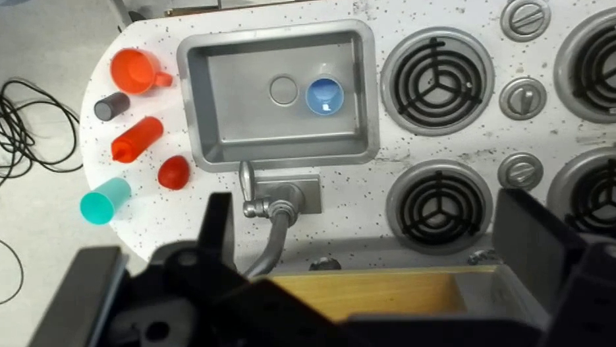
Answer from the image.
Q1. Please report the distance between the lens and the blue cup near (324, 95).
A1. 60.0cm.

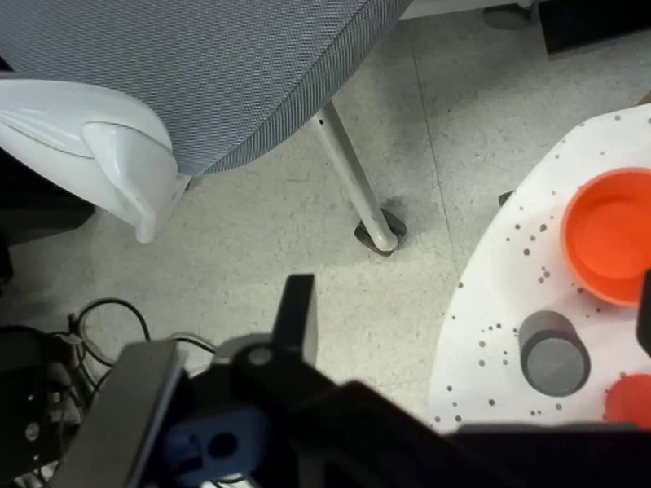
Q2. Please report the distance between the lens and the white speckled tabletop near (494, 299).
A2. 30.1cm.

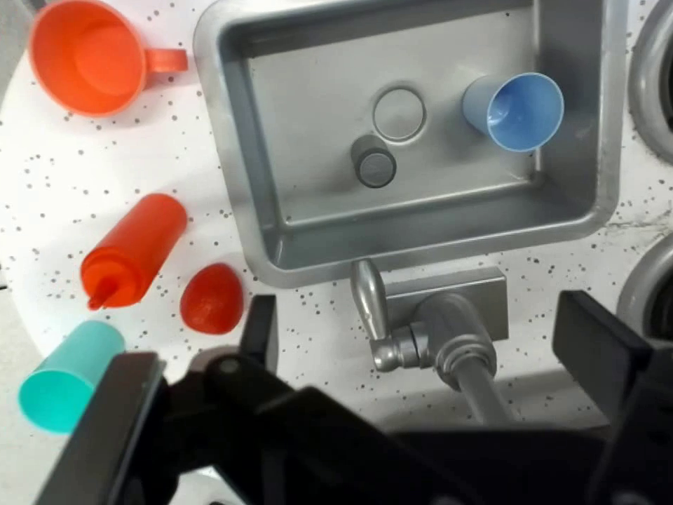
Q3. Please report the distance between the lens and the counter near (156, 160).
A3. 32.5cm.

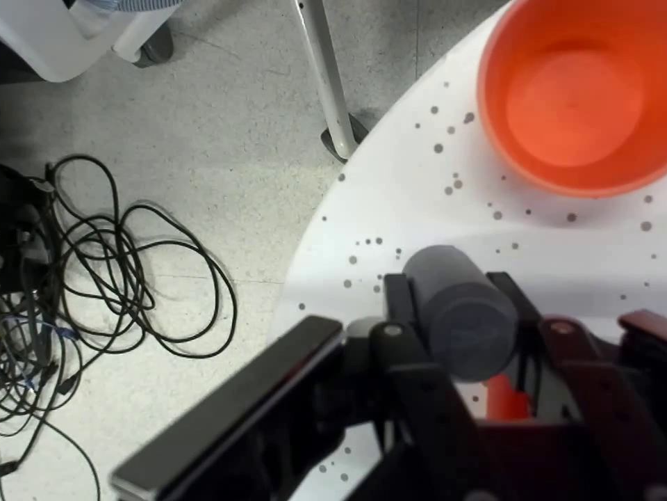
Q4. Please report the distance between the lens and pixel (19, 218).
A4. 92.1cm.

